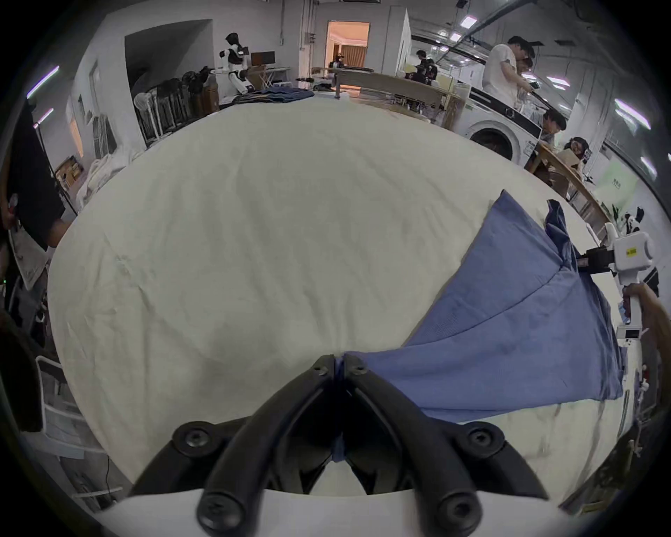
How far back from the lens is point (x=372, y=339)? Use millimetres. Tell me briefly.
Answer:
Estimated at 133 millimeters.
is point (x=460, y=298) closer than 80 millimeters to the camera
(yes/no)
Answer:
No.
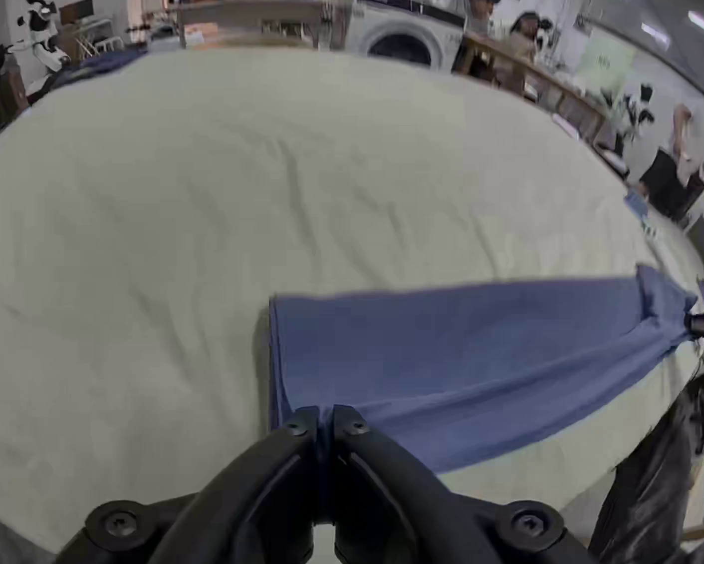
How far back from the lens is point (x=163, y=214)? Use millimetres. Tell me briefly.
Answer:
Estimated at 201 millimeters.
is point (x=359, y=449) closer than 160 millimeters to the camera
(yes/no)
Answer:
Yes.
